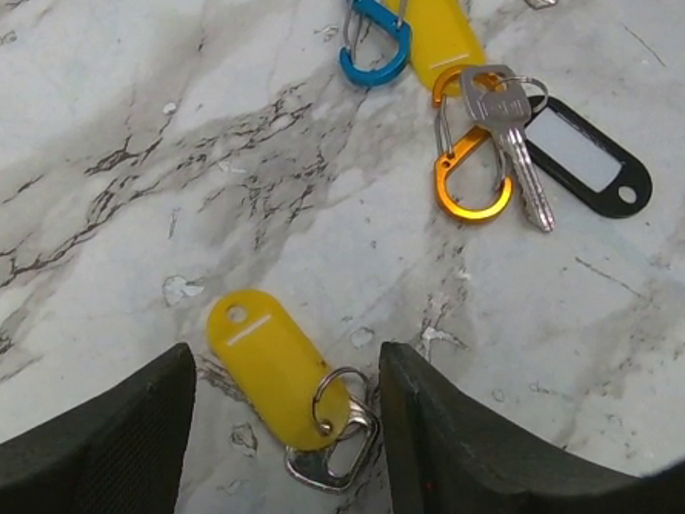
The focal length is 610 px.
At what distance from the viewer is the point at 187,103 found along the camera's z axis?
0.622 feet

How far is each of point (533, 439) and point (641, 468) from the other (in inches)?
3.55

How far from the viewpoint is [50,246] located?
0.171m

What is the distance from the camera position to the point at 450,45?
0.193 m

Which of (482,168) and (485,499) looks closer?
(485,499)

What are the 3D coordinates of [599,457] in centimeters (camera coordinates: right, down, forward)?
(6.7, 5.2, 15.7)

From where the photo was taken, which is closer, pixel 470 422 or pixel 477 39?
pixel 470 422

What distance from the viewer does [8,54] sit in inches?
7.64

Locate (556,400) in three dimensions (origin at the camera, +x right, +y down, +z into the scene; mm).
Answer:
(57, 39, 162)

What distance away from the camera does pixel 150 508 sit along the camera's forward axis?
10.1 cm

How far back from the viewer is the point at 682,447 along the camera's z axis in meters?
0.159

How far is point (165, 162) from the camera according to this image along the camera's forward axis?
0.182 m

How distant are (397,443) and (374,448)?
40 mm

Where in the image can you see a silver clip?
[334, 462]

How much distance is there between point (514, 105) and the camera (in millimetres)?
185

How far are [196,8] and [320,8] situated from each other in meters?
0.042

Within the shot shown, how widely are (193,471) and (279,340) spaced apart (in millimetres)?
40

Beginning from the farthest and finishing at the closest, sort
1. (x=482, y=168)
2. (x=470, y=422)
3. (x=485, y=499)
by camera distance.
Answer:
(x=482, y=168)
(x=470, y=422)
(x=485, y=499)
